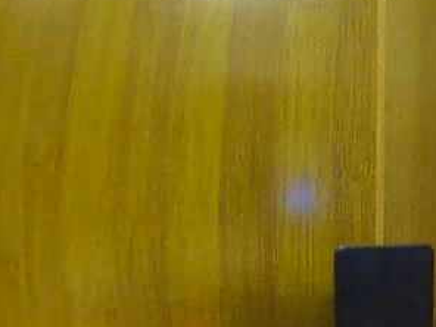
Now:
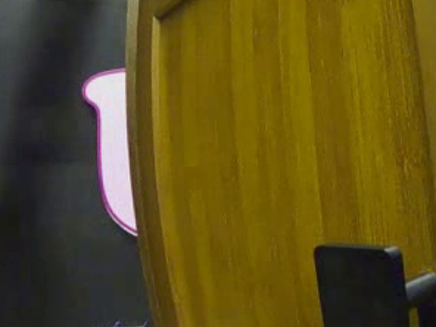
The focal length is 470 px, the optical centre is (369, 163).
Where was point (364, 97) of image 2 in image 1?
moved
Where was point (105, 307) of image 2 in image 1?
out of view
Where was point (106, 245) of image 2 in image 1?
out of view
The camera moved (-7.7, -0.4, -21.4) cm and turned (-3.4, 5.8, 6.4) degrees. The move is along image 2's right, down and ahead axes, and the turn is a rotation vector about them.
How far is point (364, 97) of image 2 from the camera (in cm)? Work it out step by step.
Match in image 1: it moved, so can't triangulate
Depth by eye ≈ 17.1 cm
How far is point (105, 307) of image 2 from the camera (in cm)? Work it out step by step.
Match in image 1: out of view, so can't triangulate
Depth by eye ≈ 58.7 cm
